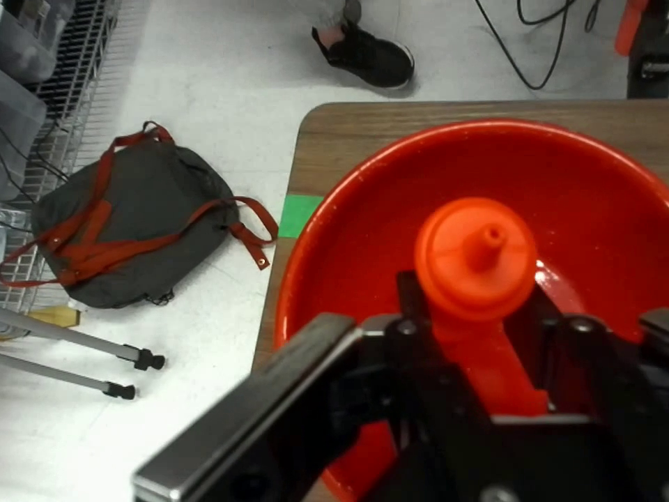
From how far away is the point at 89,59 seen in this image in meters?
1.35

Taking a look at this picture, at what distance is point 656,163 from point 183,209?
966 mm

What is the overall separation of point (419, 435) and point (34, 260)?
123.7 cm

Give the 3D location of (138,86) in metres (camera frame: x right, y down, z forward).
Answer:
(-0.483, -0.408, 1.320)

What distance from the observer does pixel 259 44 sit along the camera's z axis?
124.2 centimetres

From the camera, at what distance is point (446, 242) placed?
0.449ft

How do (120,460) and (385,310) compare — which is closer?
(385,310)

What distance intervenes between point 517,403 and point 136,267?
40.06 inches

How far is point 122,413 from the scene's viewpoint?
1133mm

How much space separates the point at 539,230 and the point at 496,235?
11.2 centimetres

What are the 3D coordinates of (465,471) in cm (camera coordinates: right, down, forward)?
(1.9, 3.2, 7.2)

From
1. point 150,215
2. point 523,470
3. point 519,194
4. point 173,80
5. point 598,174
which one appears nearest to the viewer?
point 523,470

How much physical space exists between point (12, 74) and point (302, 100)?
639 millimetres

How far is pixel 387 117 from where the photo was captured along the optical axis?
28.7 centimetres

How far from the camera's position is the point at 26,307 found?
1.17 meters

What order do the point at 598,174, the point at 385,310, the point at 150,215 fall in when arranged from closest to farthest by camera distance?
the point at 598,174, the point at 385,310, the point at 150,215

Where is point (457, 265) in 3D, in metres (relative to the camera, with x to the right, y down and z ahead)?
(0.033, 0.004, 0.135)

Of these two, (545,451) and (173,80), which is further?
(173,80)

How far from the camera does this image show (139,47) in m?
1.36

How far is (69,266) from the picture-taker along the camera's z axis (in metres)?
1.10

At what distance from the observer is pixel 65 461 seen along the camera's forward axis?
1149mm

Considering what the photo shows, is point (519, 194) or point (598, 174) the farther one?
point (519, 194)

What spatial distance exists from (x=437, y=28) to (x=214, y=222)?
0.64 m
